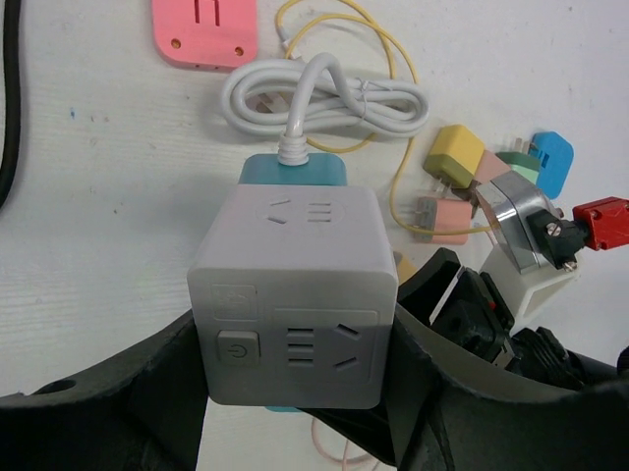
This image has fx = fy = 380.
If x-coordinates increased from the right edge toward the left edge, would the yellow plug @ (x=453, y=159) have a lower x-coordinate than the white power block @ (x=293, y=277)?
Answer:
yes
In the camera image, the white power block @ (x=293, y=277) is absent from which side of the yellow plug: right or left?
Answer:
right
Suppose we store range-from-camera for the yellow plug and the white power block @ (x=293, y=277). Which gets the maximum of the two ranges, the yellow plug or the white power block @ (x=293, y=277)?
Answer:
the yellow plug
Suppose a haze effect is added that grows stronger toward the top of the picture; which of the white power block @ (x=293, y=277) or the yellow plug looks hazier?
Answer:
the yellow plug
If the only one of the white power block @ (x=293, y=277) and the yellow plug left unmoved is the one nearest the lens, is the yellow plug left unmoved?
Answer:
no
